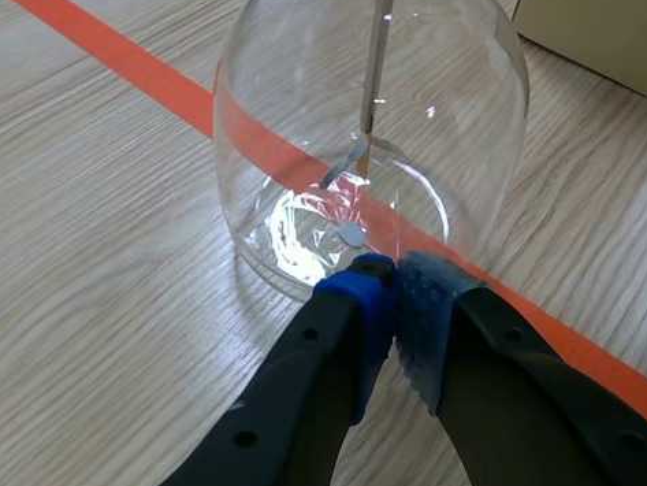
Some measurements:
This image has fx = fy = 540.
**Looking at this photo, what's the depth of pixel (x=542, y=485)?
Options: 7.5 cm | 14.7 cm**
7.5 cm

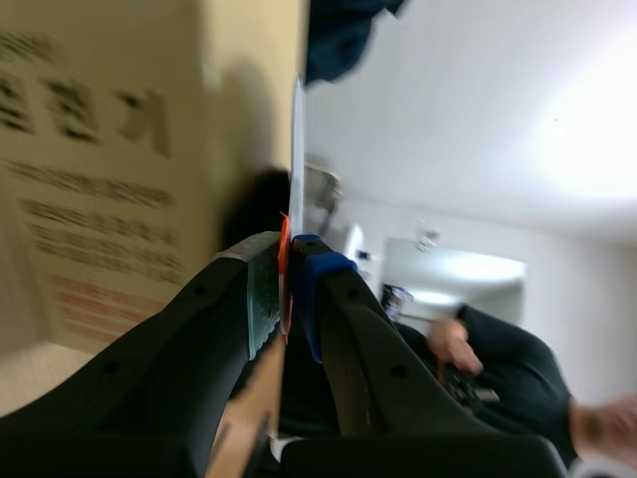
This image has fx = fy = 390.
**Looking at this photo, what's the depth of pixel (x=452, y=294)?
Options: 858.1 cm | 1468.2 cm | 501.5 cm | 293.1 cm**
293.1 cm

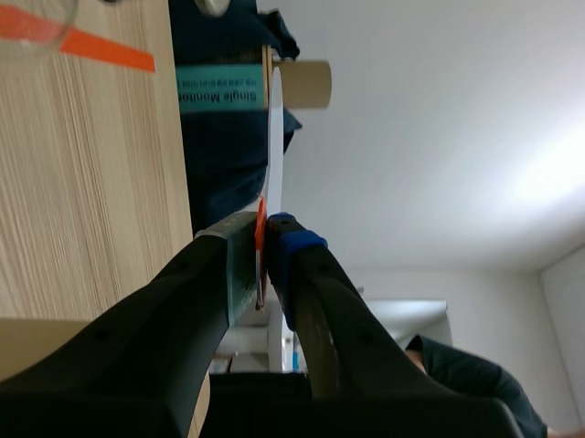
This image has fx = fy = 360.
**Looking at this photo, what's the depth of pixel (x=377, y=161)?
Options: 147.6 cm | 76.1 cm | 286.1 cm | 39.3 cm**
147.6 cm

